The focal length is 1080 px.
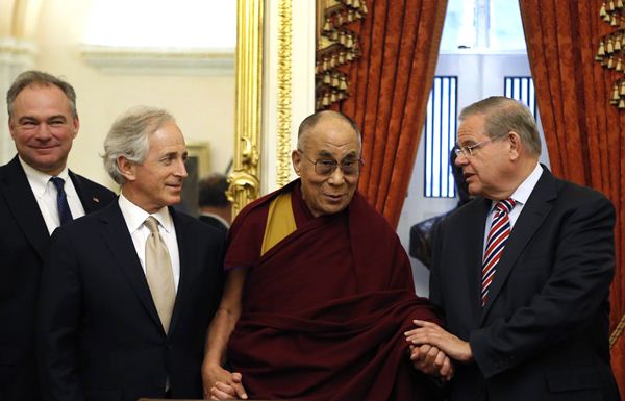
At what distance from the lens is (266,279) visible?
4.24m

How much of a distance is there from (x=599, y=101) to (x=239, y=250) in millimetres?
2805

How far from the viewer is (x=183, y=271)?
4152 millimetres

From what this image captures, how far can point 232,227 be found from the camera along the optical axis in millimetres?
4391

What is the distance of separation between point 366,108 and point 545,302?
8.56 feet

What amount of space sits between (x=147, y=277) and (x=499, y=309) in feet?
4.34

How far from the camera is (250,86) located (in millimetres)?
6098

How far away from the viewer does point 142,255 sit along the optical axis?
413 cm

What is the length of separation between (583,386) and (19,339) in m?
2.13

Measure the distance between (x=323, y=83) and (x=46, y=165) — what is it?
2.21 m

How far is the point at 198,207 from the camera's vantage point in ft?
19.7

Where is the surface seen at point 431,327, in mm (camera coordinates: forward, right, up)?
(4051, 448, -477)

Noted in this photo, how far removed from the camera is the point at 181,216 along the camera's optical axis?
4.36 metres

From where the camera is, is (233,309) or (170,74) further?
(170,74)

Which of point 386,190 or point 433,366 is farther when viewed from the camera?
point 386,190

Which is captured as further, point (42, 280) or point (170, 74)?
point (170, 74)

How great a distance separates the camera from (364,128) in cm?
622

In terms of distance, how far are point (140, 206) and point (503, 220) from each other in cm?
141

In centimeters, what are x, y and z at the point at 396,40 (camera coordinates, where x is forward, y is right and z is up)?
(626, 49, 93)

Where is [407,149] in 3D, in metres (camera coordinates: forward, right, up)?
(6.21, 0.55, 0.29)

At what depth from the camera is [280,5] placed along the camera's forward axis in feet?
20.2
